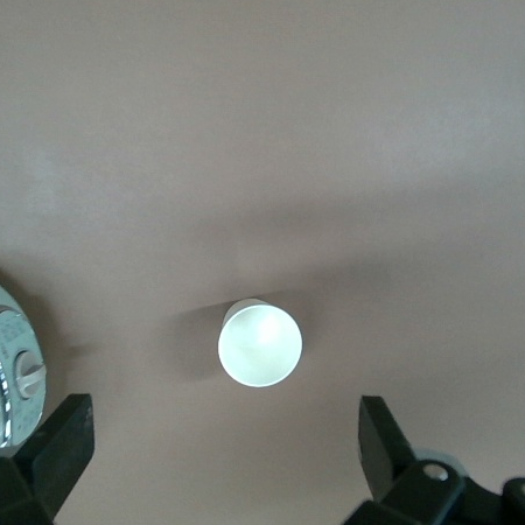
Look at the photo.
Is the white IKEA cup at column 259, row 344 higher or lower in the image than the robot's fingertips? higher
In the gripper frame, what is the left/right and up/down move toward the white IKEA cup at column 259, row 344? right 1.4cm; down 4.7cm
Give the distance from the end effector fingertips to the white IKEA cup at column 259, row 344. 25.4cm
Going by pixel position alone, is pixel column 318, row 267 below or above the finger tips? above
